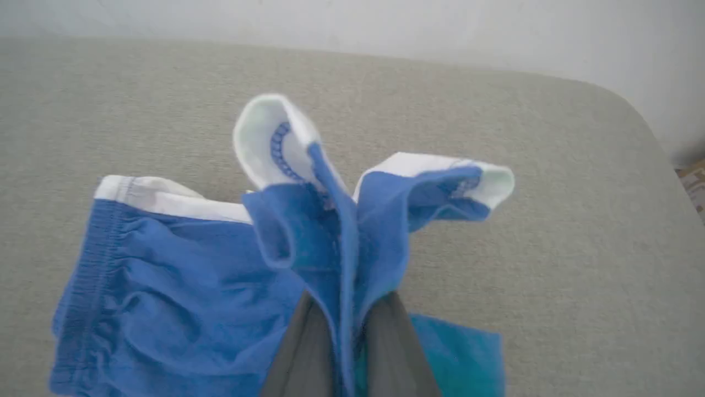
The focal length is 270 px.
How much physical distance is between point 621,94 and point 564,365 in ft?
1.931

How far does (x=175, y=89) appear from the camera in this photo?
283 mm

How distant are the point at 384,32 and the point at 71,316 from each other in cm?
49.2

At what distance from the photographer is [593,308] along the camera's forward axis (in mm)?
206

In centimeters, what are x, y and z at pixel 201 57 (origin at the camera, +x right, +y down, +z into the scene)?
(-18.0, -16.9, 32.3)

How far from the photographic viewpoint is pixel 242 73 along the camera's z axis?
307mm

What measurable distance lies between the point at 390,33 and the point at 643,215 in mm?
408

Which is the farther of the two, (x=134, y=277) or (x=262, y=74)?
(x=262, y=74)

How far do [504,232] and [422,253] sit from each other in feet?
0.252

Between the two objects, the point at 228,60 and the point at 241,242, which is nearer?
the point at 241,242

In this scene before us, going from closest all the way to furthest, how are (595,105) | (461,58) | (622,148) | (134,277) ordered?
(134,277) < (622,148) < (595,105) < (461,58)

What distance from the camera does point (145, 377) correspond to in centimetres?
14.3

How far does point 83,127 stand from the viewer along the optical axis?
0.808ft

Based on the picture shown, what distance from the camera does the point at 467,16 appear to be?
407mm

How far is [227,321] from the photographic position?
160 millimetres

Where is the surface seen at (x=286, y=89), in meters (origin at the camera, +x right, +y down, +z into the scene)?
(-0.071, -0.117, 0.296)

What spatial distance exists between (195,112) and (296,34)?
0.895 ft

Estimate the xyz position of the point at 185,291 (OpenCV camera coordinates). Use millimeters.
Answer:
(-100, 57, 162)

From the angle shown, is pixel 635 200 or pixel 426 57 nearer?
pixel 635 200

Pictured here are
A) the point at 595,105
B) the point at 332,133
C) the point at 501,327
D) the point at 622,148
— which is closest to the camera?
the point at 501,327

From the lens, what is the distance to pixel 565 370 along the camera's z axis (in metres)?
0.183

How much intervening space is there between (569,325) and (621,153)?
23.4 cm

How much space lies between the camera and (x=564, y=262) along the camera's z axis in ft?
0.728
